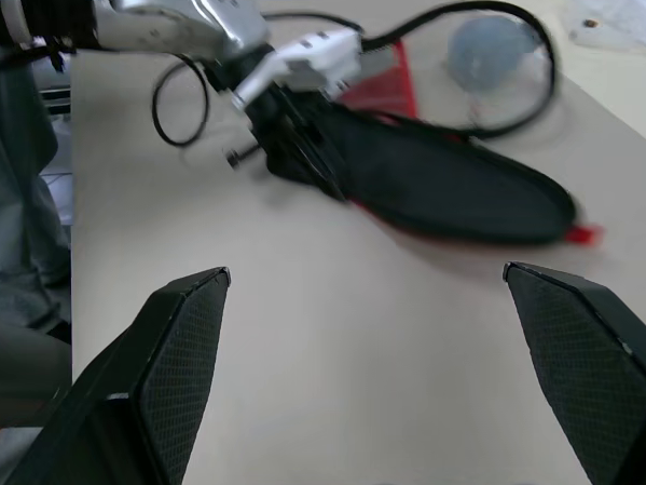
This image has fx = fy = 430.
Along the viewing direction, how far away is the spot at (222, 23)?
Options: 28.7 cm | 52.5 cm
28.7 cm

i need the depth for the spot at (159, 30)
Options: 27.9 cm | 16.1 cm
27.9 cm

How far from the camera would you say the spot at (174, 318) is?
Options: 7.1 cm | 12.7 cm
7.1 cm

